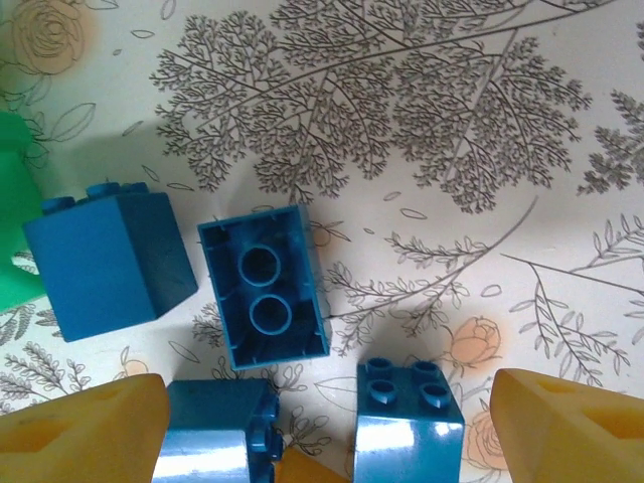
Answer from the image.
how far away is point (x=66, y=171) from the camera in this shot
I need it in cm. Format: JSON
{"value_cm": 14.4}
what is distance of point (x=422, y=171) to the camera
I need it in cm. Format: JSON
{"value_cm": 13.4}
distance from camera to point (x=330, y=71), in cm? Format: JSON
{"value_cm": 13.2}
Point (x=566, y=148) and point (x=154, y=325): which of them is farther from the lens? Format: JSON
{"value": "point (x=154, y=325)"}
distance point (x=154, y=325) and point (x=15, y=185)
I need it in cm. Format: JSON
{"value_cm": 6.8}
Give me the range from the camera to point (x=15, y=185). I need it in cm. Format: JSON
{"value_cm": 13.4}
